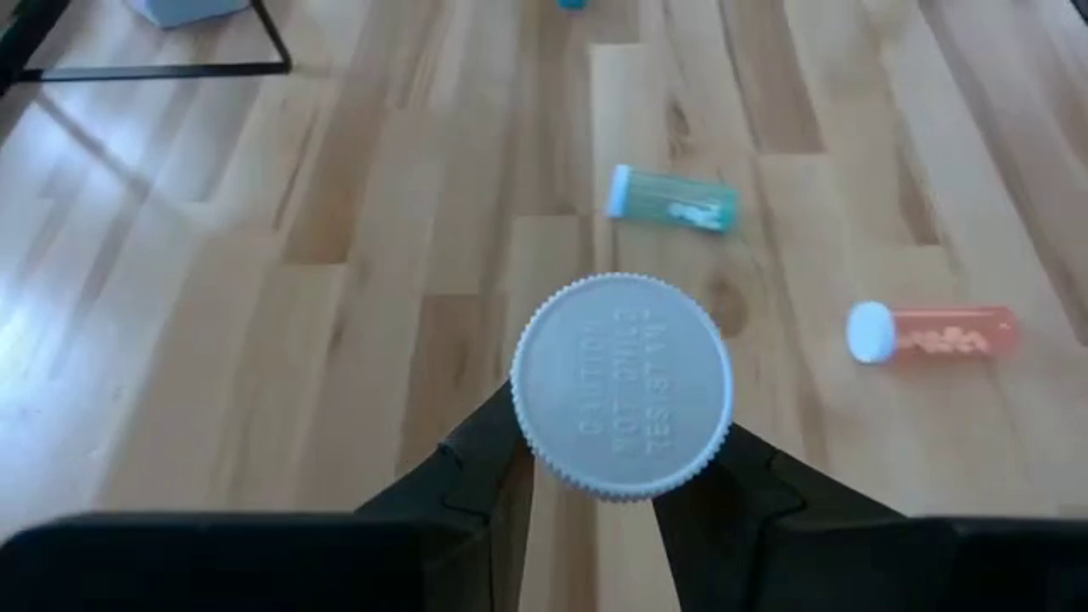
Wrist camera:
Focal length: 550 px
**What's the camera's distance to the small bottle @ (976, 330)? No need to be exact.**
about 244 millimetres

**how long is the thing, the small bottle @ (976, 330)
No need to be exact.**
about 73 millimetres

